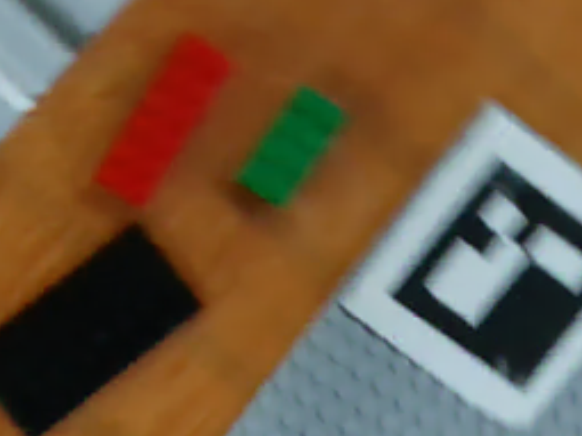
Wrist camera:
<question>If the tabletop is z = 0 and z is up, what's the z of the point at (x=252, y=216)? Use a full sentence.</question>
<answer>The point at (x=252, y=216) is 0.0 cm above the tabletop.</answer>
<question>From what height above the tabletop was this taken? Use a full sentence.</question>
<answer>The lens's height over the tabletop is 29.6 cm.</answer>
